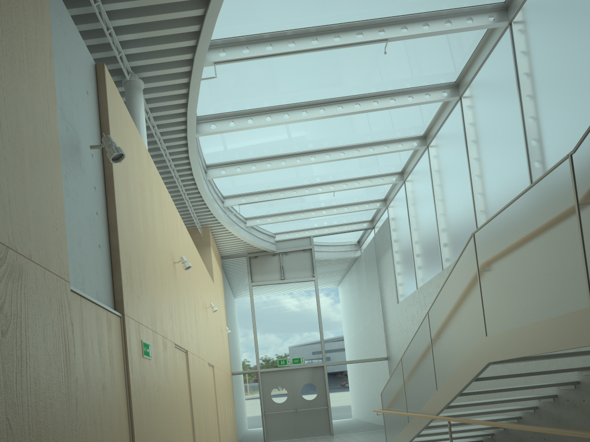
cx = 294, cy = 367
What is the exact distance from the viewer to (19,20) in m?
2.47

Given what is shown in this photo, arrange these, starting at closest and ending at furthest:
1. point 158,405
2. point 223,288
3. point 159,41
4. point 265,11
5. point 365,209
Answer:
point 158,405 < point 159,41 < point 265,11 < point 365,209 < point 223,288

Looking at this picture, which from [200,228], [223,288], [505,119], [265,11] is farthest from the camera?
[223,288]

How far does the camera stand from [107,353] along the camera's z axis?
3424 millimetres

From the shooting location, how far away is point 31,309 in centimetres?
230

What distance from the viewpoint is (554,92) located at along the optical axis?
5.74m

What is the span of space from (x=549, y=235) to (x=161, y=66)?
4.93 meters

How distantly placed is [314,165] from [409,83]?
290 cm

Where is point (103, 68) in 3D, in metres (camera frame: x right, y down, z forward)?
(-1.55, -2.42, 3.96)

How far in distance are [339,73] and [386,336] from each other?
8337 millimetres

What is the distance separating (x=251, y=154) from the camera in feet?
31.1

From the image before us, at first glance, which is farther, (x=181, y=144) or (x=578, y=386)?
(x=181, y=144)

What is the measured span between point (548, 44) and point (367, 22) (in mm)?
2226

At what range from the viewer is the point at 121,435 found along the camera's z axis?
3.56 meters

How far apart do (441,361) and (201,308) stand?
4.57 metres

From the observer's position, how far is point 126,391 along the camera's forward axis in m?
3.79

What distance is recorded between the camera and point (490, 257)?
439cm

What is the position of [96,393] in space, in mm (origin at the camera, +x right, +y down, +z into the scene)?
(-1270, 167, 3133)

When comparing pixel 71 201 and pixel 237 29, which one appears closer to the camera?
pixel 71 201

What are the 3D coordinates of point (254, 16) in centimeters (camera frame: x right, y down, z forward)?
(-49, -425, 591)

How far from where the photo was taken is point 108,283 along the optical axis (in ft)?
12.2

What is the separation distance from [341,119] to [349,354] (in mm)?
7297

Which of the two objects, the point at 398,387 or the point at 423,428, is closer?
the point at 423,428
